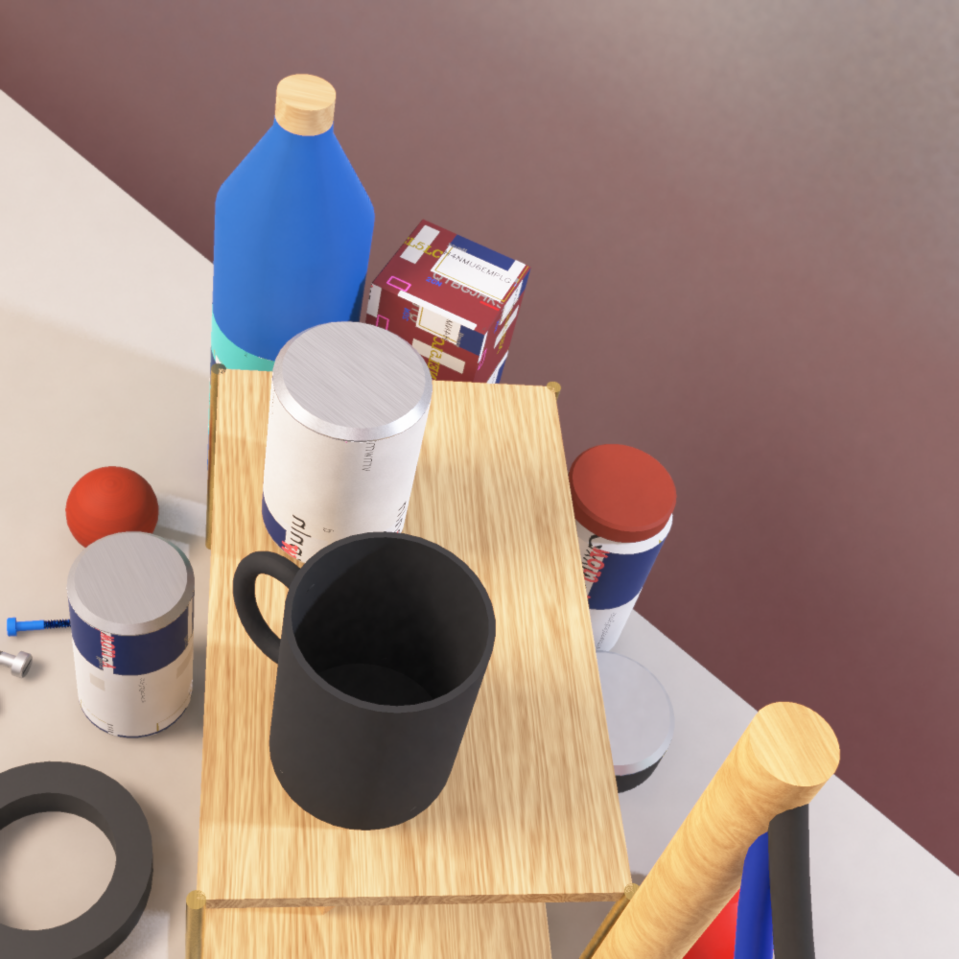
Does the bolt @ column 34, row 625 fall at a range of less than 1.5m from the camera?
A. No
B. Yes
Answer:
B
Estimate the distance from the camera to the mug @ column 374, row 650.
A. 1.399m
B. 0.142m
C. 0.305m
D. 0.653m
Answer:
D
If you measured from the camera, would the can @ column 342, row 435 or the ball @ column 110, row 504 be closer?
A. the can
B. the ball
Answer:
A
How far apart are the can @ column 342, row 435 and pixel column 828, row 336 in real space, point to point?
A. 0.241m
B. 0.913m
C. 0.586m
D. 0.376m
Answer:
C
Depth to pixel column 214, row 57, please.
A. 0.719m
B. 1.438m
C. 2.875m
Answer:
B
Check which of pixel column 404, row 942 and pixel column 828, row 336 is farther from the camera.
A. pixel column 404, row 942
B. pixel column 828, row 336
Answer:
B
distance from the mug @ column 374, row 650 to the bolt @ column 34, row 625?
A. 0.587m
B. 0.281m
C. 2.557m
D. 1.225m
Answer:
B
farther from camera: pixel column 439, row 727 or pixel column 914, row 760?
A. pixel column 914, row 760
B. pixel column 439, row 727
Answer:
A
